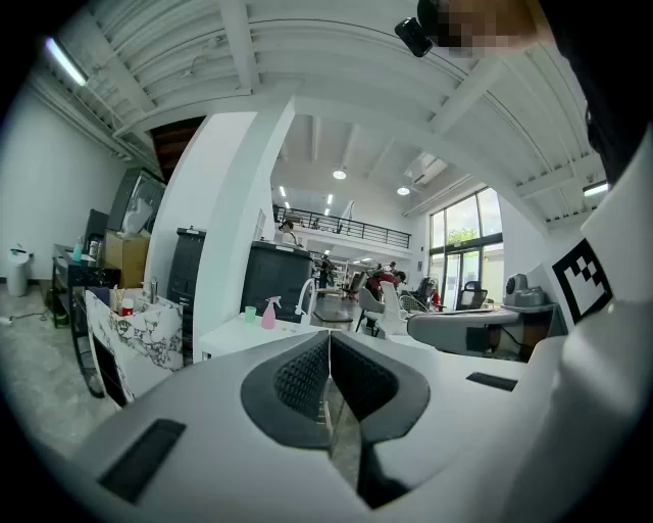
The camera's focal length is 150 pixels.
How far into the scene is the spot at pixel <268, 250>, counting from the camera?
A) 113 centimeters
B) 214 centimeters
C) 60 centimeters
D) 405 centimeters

A

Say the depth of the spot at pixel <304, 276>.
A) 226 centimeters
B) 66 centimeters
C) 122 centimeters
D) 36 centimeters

C

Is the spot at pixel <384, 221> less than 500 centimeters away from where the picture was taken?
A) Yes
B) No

B

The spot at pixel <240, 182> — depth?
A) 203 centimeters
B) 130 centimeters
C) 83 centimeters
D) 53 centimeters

C

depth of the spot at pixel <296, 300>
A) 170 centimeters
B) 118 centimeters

B

